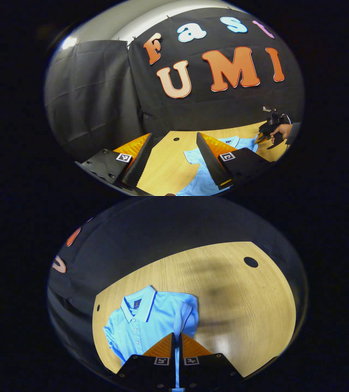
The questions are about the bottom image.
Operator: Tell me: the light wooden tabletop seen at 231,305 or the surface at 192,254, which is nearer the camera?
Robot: The light wooden tabletop seen at 231,305
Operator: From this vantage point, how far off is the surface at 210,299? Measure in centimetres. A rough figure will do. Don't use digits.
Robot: Twenty centimetres
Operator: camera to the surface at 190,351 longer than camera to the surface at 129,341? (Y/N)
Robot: N
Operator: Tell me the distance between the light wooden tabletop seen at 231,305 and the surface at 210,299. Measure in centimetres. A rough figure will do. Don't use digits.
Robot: Six centimetres
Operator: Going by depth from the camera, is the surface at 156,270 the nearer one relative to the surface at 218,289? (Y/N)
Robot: N
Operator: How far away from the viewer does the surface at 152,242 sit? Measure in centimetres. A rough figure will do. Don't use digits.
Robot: Twenty-three centimetres
